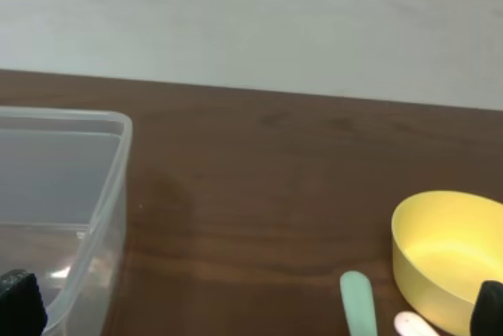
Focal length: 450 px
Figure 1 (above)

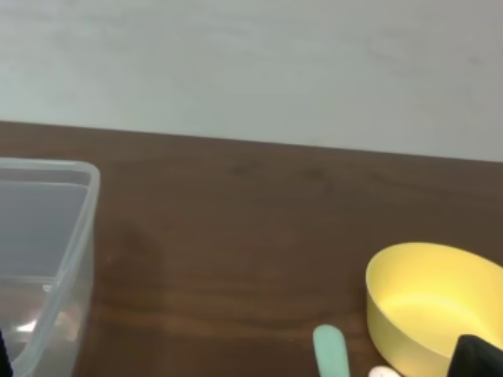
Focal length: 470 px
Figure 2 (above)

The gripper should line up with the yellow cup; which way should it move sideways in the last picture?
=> right
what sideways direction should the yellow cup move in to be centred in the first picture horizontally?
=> left
